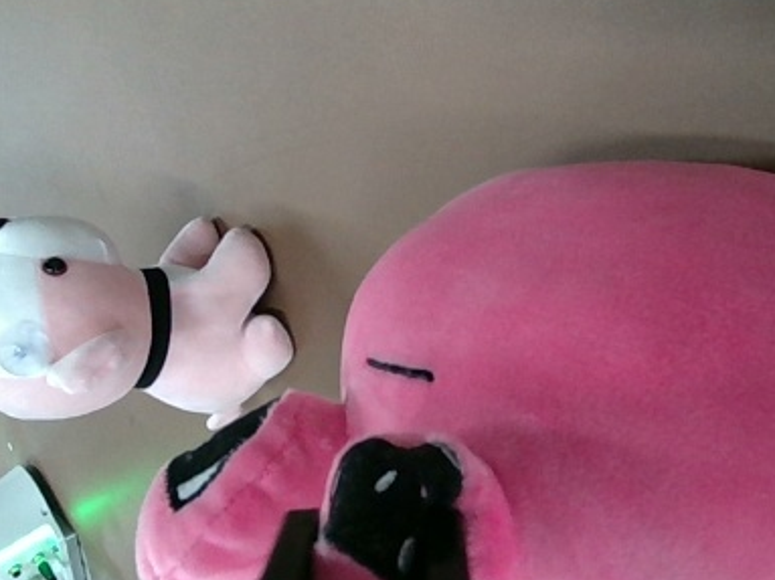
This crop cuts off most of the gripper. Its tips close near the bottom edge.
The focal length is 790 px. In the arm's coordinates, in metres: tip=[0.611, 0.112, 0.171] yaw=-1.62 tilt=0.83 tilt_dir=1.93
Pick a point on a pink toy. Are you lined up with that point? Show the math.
Pink toy: pixel (705, 407)
Spot straight below the gripper: (733, 295)
Error right in the image: about 0.038 m (measured parallel to the ground, though from here the point appears left of the landing spot)
Error up in the image: about 0.022 m (measured parallel to the ground, though from here the point appears below the landing spot)
Image right, in the arm's axes = (cos(yaw), sin(yaw)) = (cos(-1.62), sin(-1.62)) = (-0.049, -0.999)
Image up, in the arm's axes = (-sin(yaw), cos(yaw)) = (0.999, -0.049)
Move = error right * image right + error up * image up = 0.038 * (-0.049, -0.999) + 0.022 * (0.999, -0.049) = (0.020, -0.039) m
Goal = tip + move = (0.611, 0.112) + (0.020, -0.039) = (0.631, 0.073) m
Distance to move = sqrt(0.020^2 + (-0.039)^2) = 0.044 m
Lined up (within 0.02 m)? 0.044 >= 0.02, so no
